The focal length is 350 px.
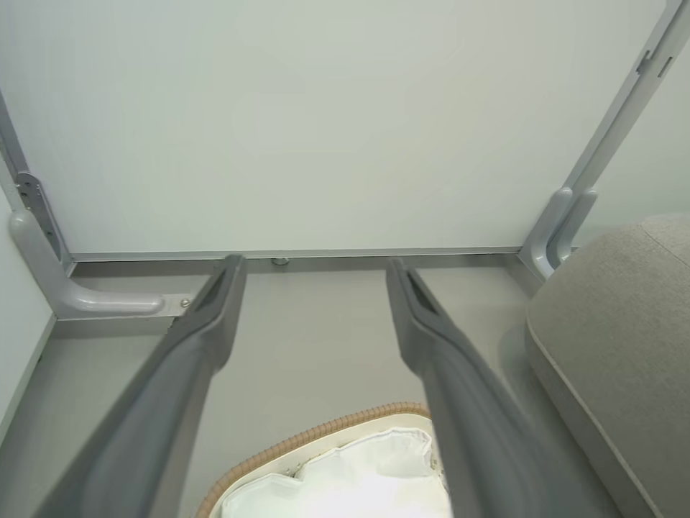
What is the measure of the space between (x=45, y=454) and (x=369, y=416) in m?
0.430

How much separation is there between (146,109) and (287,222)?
290mm

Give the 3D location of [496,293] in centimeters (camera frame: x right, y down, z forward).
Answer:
(33.4, 7.7, 81.8)

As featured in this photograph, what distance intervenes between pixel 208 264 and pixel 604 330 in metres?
0.666

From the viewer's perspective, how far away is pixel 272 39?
436 mm

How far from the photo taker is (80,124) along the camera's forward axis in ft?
1.429

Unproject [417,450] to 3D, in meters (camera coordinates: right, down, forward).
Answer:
(0.086, 0.227, 0.429)

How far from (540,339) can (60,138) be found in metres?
0.773

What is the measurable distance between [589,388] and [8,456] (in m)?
0.774

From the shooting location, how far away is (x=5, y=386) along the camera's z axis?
14.26 inches

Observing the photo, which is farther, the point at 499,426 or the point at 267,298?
the point at 267,298

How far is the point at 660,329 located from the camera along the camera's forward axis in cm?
41.8

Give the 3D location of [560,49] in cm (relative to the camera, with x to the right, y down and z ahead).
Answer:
(33.1, -32.2, 55.1)

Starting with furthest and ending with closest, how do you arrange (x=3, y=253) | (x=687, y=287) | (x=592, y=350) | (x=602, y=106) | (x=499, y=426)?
(x=602, y=106) > (x=592, y=350) > (x=687, y=287) > (x=3, y=253) > (x=499, y=426)

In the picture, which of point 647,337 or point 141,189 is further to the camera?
point 141,189

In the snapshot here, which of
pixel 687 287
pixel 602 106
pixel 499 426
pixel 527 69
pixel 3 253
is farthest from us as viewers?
pixel 602 106

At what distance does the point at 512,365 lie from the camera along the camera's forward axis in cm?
67.8

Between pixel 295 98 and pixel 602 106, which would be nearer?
pixel 295 98

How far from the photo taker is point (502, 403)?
6.9 centimetres

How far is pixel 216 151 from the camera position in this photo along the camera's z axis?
0.515 meters

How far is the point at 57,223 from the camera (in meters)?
0.521

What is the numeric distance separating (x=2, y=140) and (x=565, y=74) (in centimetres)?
84.9

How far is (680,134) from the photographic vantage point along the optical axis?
0.727 m
